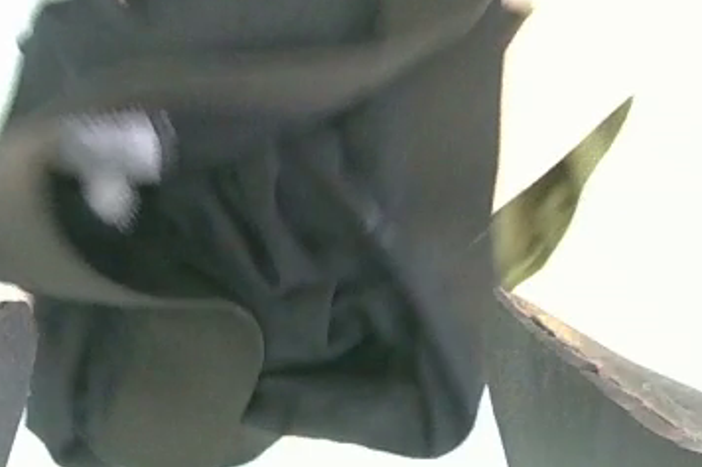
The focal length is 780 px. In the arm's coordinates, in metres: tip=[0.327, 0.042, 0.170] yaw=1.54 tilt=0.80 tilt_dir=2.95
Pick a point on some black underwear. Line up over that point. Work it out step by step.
Black underwear: pixel (261, 188)
Spot straight below the gripper: (216, 242)
Gap right in the image ~ 0.014 m
Gap up in the image ~ 0.017 m
Image right, in the arm's axes = (cos(yaw), sin(yaw)) = (cos(1.54), sin(1.54)) = (0.031, 1.000)
Image up, in the arm's axes = (-sin(yaw), cos(yaw)) = (-1.000, 0.031)
Move = gap right * image right + gap up * image up = 0.014 * (0.031, 1.000) + 0.017 * (-1.000, 0.031) = (-0.017, 0.015) m
New position = tip + move = (0.327, 0.042) + (-0.017, 0.015) = (0.310, 0.057) m
Distance to move = sqrt((-0.017)**2 + 0.015**2) = 0.023 m
Lined up before moving (within 0.02 m)? 0.023 >= 0.02, so no
